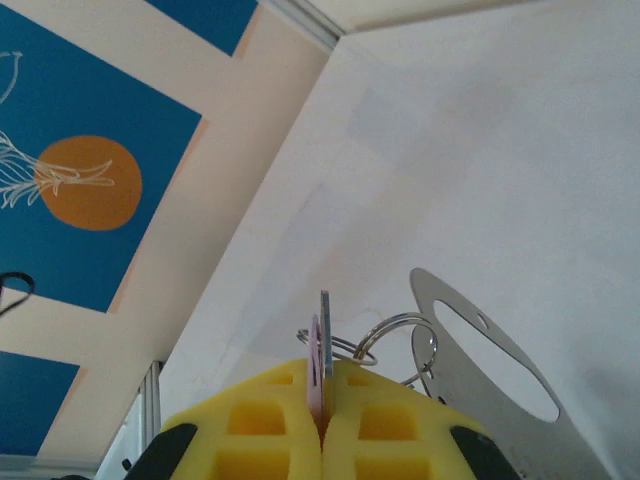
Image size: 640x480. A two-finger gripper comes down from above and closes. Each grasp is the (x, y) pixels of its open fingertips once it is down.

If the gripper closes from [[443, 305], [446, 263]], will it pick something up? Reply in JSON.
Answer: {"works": false, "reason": "misses"}

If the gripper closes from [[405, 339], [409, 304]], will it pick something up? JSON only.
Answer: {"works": true}

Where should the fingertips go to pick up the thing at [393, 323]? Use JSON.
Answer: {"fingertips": [[387, 306], [389, 355]]}

